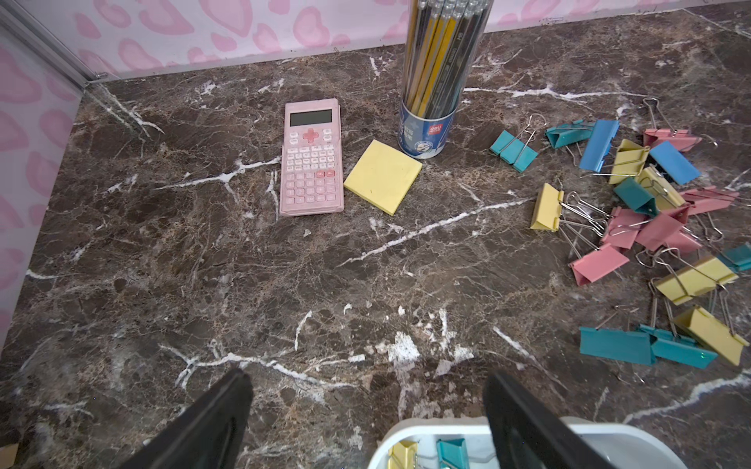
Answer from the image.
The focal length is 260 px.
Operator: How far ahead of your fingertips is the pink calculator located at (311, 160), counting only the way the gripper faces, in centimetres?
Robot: About 28.9 cm.
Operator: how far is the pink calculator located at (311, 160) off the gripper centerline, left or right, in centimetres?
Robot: 7.4 cm to the left.
